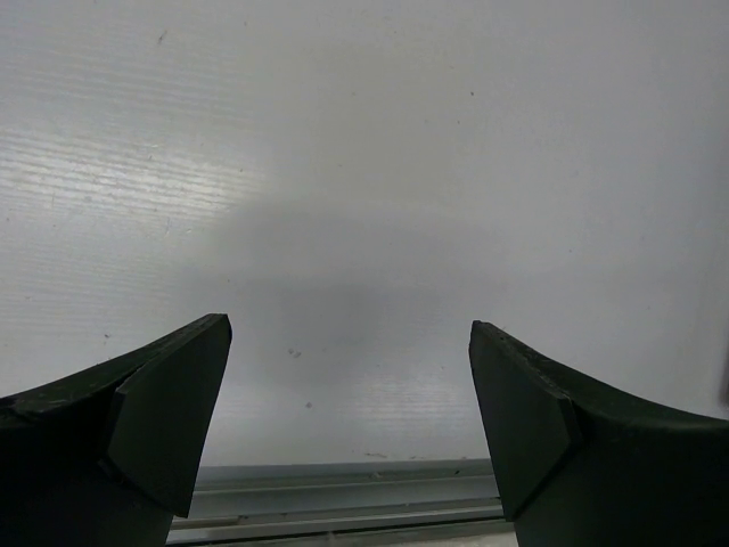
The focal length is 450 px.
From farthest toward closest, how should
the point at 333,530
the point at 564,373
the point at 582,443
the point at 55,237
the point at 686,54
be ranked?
1. the point at 686,54
2. the point at 333,530
3. the point at 55,237
4. the point at 564,373
5. the point at 582,443

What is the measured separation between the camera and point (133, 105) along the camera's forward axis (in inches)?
10.33

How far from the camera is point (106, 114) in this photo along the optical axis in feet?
0.851

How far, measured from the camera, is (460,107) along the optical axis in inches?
12.49

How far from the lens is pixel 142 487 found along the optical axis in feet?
0.307

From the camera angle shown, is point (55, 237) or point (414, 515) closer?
point (55, 237)

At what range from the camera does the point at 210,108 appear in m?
0.274

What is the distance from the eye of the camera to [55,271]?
26.3 centimetres

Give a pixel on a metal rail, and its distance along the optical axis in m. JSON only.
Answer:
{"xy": [342, 490], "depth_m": 0.337}

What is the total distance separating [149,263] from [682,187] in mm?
427

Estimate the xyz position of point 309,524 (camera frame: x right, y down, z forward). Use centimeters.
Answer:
(-4.2, 18.6, 33.5)

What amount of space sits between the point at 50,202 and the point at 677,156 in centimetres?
46.7

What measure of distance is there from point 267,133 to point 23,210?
14.7 cm

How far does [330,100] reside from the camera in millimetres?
293

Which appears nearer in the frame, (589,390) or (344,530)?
(589,390)

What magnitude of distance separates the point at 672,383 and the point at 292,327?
35.7 centimetres

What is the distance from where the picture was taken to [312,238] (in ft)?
0.991

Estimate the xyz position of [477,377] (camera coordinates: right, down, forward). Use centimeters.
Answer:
(3.5, 3.1, 13.7)
